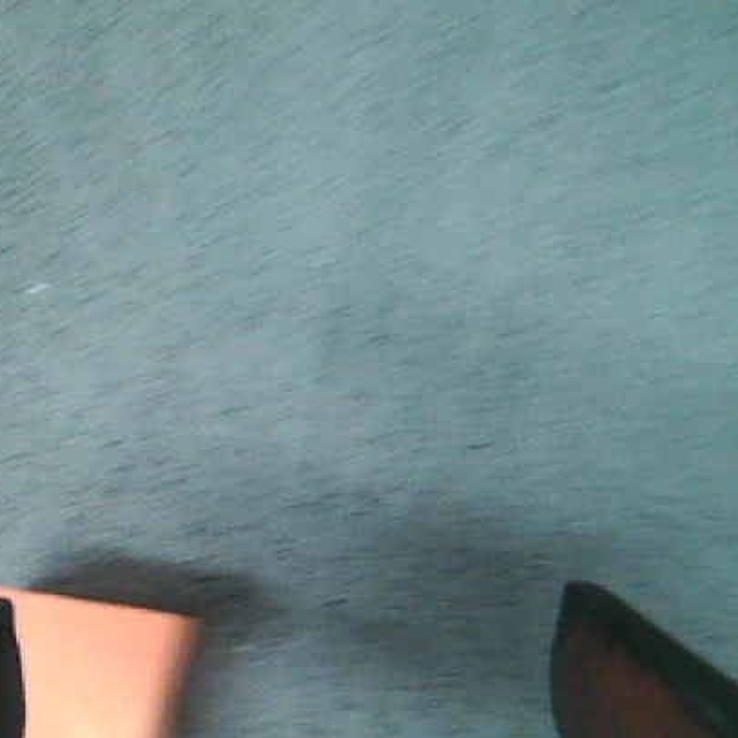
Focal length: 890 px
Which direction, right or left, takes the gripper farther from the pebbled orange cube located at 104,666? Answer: right
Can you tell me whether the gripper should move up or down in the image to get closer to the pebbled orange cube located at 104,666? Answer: down
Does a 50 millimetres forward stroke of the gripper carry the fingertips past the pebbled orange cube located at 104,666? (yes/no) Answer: no
